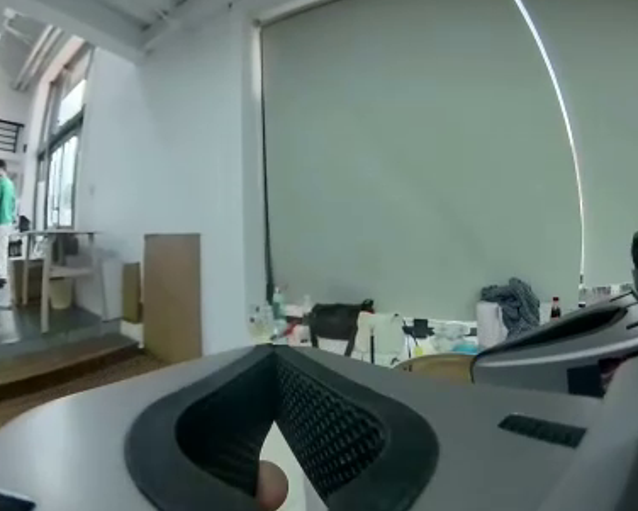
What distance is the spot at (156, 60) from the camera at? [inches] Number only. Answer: 59.5
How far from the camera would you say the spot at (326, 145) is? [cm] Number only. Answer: 141.7
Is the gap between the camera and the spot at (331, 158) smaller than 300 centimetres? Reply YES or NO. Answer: YES.
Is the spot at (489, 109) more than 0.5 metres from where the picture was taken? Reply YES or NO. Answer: YES.
